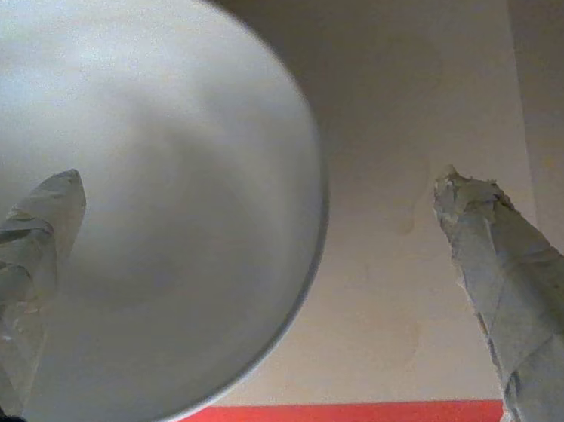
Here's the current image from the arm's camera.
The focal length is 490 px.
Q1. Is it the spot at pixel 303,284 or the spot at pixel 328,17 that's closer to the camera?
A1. the spot at pixel 303,284

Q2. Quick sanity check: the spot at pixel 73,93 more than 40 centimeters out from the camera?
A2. no

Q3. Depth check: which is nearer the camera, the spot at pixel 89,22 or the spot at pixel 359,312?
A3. the spot at pixel 89,22

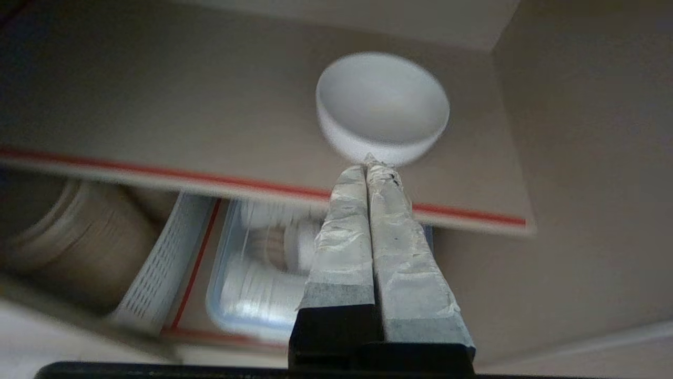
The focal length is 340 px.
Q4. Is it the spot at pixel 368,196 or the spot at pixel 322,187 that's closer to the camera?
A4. the spot at pixel 368,196

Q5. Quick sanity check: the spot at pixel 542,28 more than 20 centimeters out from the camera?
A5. yes

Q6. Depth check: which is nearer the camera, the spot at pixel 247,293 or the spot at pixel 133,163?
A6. the spot at pixel 133,163

